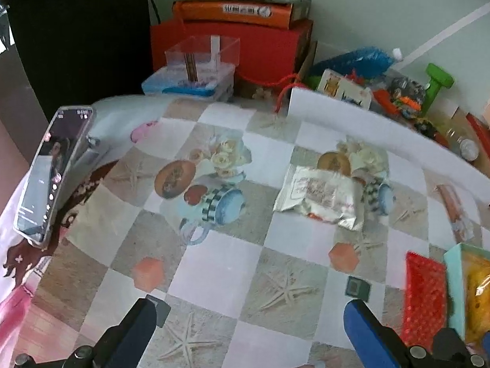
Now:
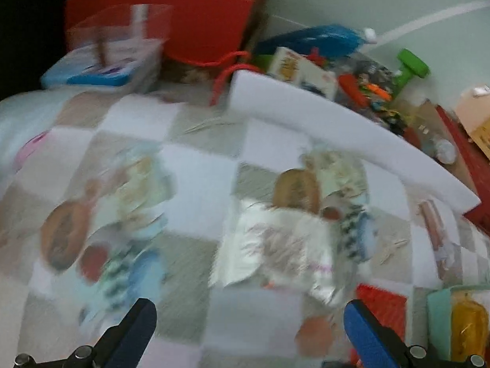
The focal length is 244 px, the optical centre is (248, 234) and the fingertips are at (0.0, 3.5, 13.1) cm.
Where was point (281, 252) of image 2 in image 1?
[319, 192]
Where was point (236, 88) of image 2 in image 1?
[291, 100]
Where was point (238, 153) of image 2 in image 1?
[294, 140]
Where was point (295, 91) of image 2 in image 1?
[334, 102]
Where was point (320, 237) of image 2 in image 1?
[346, 187]
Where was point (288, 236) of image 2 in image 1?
[324, 184]
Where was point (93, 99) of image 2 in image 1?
[189, 103]
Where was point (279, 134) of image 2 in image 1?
[323, 131]
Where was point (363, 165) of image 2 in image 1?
[387, 153]
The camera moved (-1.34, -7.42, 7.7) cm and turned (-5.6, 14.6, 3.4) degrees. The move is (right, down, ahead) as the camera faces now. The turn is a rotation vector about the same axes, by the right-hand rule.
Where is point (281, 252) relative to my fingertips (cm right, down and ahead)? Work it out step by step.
In image 1: (319, 192)
Lens distortion: small
Without the rotation = (319, 192) rotated by (5.6, -14.6, -3.4) degrees = (252, 167)
Parallax in y = 167 - 252 = -85 px
Pixels from centre = 167 - 234 = -67 px
Depth = (focal length × move down - pixels from centre × move ahead) / parallax = (244 × (-7.42) - (-67) × 7.7) / (-85) = (-1810.48 - (-515.9)) / (-85) = -1294.58 / (-85) = 15.2 cm
Right of the camera = (x - centre x) × depth / focal length = (281 - 248) × 15.2 / 244 = 2.1 cm
Down from the camera = (y - centre y) × depth / focal length = (252 - 234) × 15.2 / 244 = 1.1 cm
From the fingertips = (right, down, depth) - fingertips = (2.1, 1.1, 15.2) - (0.0, 3.5, 13.1) = (2.1, -2.4, 2.1) cm
Between the fingers? no
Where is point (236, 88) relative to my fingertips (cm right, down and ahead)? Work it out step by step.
In image 1: (291, 100)
Lens distortion: too large to triangulate
Estimated depth ≈ 20.8 cm
Right of the camera ≈ -1.2 cm
Down from the camera ≈ -14.3 cm
From the fingertips = (right, down, depth) - fingertips = (-1.2, -14.3, 20.8) - (0.0, 3.5, 13.1) = (-1.2, -17.8, 7.7) cm
Between the fingers? no
